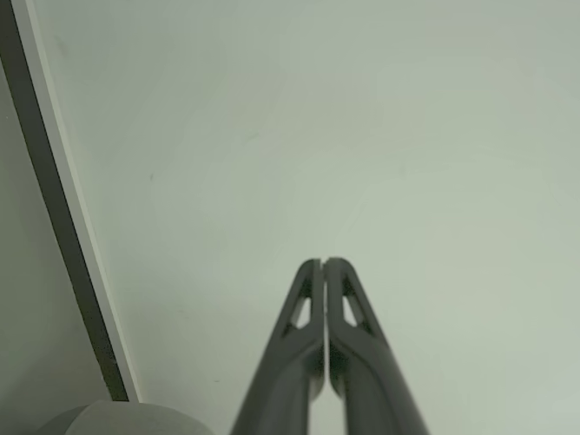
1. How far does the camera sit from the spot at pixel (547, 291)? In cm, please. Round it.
74 centimetres
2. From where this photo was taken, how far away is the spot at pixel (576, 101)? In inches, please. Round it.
24 inches
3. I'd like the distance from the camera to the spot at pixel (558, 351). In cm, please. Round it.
80 centimetres
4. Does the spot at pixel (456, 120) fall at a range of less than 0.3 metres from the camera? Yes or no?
no
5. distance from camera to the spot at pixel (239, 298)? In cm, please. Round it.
82 centimetres
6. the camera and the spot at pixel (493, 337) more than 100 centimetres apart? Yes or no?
no
